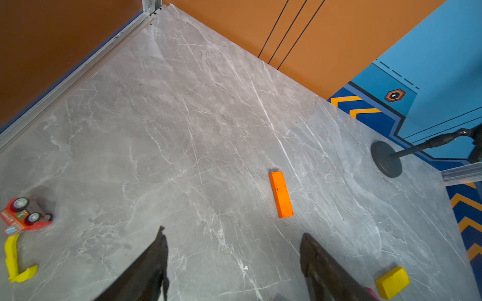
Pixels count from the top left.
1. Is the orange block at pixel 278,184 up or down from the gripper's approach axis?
down
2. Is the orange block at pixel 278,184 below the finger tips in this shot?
no
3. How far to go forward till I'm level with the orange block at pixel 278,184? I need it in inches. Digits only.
9.0
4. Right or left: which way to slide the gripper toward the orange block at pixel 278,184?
right
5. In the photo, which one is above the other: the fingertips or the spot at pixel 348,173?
the spot at pixel 348,173
